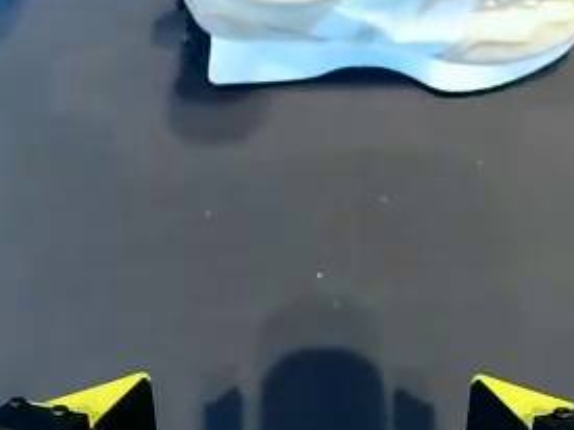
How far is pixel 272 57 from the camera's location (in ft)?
0.867

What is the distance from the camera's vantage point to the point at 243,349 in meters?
0.237

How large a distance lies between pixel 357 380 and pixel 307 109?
0.552 feet

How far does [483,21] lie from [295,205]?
16.1 cm

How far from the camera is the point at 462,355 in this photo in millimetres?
225

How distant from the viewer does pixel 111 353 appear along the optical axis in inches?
9.52

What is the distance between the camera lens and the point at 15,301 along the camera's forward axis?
0.256 m

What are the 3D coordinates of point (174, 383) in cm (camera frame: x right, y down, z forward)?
(-6.6, 9.6, 23.5)

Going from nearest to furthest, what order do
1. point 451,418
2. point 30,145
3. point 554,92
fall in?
point 451,418 < point 554,92 < point 30,145

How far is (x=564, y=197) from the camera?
24.5 centimetres

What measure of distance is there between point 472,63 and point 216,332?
227mm

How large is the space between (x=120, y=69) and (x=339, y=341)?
24.4 centimetres

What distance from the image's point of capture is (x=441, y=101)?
0.888ft

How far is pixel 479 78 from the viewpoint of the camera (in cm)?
25.9

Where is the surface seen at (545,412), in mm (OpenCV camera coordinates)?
(52, 40, 72)

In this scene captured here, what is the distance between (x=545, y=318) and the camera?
22.6 cm

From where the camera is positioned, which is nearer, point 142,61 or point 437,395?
point 437,395

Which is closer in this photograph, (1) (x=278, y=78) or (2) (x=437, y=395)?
(2) (x=437, y=395)

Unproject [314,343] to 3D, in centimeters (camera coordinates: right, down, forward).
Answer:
(1.5, 7.1, 23.5)

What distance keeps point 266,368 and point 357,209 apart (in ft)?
0.345

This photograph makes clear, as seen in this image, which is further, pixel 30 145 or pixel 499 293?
pixel 30 145

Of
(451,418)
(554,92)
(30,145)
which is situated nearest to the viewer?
(451,418)

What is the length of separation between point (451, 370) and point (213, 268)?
0.149m
